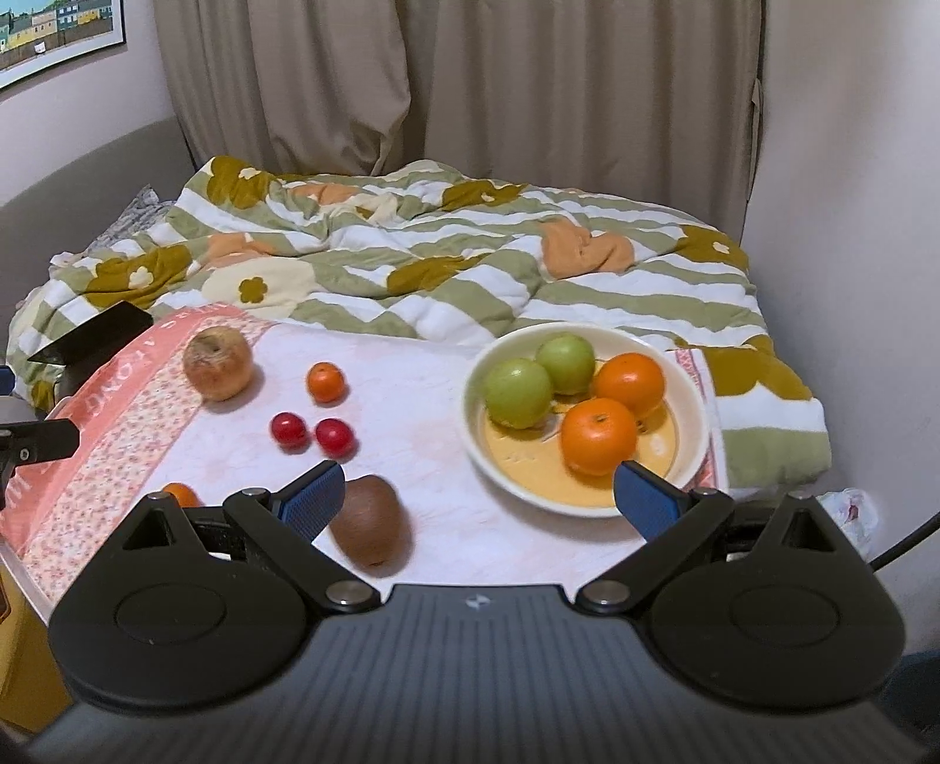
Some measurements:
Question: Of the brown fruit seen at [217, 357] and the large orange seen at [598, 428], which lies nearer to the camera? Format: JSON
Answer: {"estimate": "large orange"}

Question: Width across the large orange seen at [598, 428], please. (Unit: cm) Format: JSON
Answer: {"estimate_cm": 5.5}

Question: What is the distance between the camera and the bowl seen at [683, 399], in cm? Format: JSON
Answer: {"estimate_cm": 34.2}

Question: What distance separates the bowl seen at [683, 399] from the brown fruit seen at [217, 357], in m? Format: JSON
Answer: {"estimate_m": 0.414}

